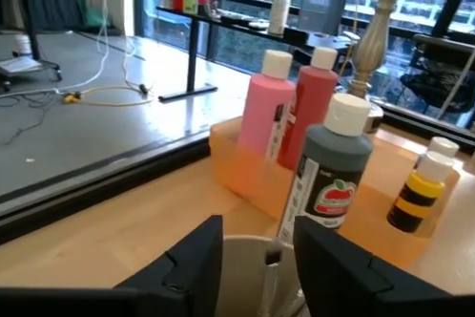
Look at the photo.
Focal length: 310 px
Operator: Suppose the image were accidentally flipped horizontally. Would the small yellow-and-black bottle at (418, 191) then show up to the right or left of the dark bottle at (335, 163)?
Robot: left
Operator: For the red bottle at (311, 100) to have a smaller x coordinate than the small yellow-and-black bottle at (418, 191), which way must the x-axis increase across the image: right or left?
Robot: right
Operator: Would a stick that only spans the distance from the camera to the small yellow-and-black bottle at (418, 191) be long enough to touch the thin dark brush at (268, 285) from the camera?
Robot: yes
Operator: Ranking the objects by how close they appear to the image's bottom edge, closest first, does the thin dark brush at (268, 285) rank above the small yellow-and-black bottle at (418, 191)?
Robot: yes
